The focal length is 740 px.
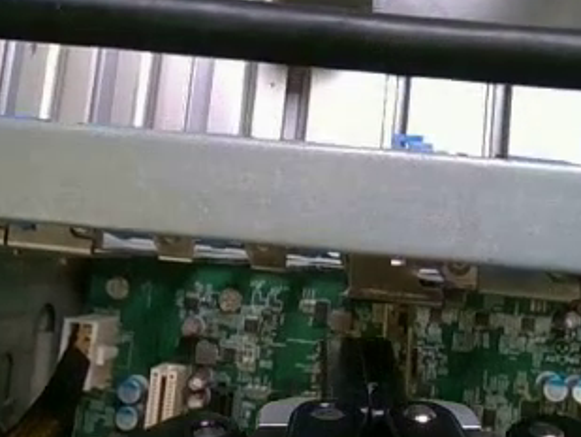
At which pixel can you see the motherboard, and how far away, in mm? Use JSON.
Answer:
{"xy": [491, 358], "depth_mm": 259}

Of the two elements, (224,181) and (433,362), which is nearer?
(224,181)

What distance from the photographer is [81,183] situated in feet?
0.390

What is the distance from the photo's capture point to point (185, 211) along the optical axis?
0.384 feet

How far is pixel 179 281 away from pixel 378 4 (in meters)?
0.130

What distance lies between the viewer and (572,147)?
279 millimetres

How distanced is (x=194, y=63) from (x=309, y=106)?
0.160 ft

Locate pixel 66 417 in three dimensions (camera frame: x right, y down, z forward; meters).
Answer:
(-0.062, 0.055, 0.211)

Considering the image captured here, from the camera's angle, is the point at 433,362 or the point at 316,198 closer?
the point at 316,198

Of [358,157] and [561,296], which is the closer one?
[358,157]

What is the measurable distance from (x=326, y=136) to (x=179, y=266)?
0.074m

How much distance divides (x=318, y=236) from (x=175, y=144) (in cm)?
2.7

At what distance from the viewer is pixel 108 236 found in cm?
16.2

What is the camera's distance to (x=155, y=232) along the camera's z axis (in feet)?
0.388

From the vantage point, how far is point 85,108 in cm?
29.1

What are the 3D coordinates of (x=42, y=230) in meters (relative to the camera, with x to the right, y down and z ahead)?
(-0.054, 0.003, 0.162)

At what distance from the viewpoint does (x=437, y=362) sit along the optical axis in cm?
26.1

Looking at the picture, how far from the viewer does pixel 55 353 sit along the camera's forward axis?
0.269 metres
